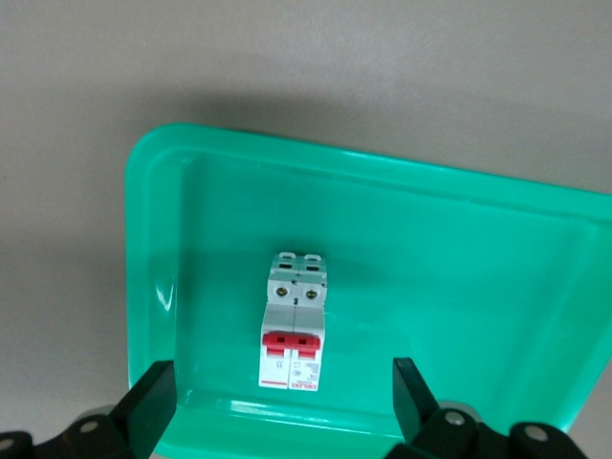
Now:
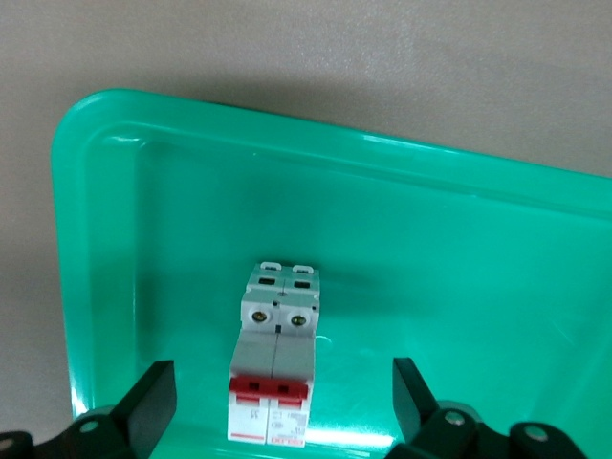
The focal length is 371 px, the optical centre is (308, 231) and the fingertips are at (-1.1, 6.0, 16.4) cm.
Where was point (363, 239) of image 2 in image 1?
[361, 233]
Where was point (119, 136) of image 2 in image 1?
[176, 157]
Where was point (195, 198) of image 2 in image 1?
[228, 201]
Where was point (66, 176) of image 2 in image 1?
[136, 187]
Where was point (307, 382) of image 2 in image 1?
[319, 337]
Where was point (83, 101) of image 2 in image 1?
[151, 133]
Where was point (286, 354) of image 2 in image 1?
[303, 318]
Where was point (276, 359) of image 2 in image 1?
[295, 321]
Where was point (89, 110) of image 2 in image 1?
[155, 139]
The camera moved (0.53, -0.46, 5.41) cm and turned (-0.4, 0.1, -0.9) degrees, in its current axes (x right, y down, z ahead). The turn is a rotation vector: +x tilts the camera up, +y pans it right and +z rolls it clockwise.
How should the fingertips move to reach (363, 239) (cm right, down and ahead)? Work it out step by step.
Same point in image 1: (361, 233)
Lens distortion: small
Corrected for the turn = (361, 233) rotated by (0.4, -0.1, 0.9) degrees = (360, 231)
Disparity in y = 231 − 239 = -8 px, too small to triangulate
Depth by eye ≈ 20.0 cm
Right of the camera = (x − centre x) × depth / focal length = (363 − 308) × 20.0 / 371 = 3.0 cm
Down from the camera = (y − centre y) × depth / focal length = (239 − 231) × 20.0 / 371 = 0.4 cm
From the fingertips = (right, down, depth) − fingertips = (3.0, 0.4, 20.0) − (-1.1, 6.0, 16.4) = (4.1, -5.6, 3.6) cm
Between the fingers? no
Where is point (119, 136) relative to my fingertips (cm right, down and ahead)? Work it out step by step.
Same point in image 1: (176, 157)
Lens distortion: small
Corrected for the turn = (176, 157) rotated by (0.4, -0.1, 0.9) degrees = (176, 152)
Disparity in x = 176 − 119 = 57 px
Pixels from centre = 176 − 308 = -132 px
Depth = (focal length × move right − pixels from centre × move ahead) / disparity = (371 × 0.53 − (-132) × 5.41) / 57 = (196.63 − (-714.12)) / 57 = 910.75 / 57 = 16.0 cm
Right of the camera = (x − centre x) × depth / focal length = (119 − 308) × 16.0 / 371 = -8.2 cm
Down from the camera = (y − centre y) × depth / focal length = (136 − 231) × 16.0 / 371 = -4.1 cm
From the fingertips = (right, down, depth) − fingertips = (-8.2, -4.1, 16.0) − (-1.1, 6.0, 16.4) = (-7.1, -10.1, -0.4) cm
Between the fingers? no
